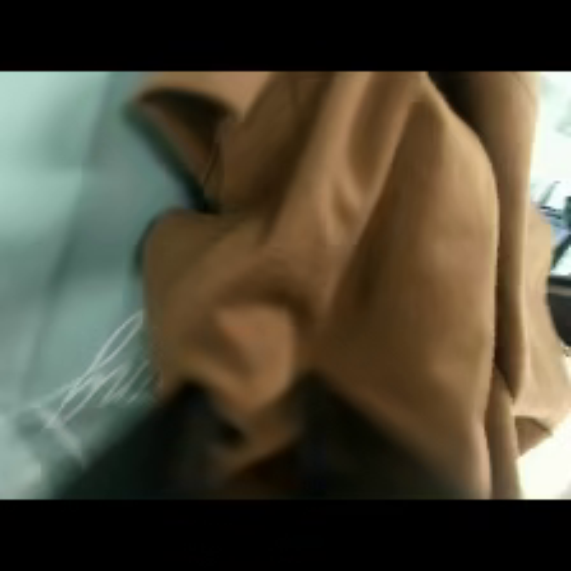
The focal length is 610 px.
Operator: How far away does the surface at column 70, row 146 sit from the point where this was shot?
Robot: 139 mm
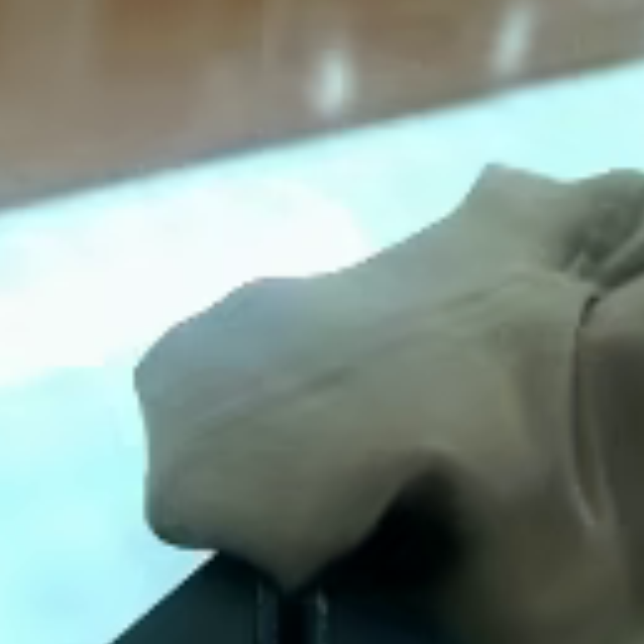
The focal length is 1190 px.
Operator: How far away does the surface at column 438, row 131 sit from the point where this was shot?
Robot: 1081 mm
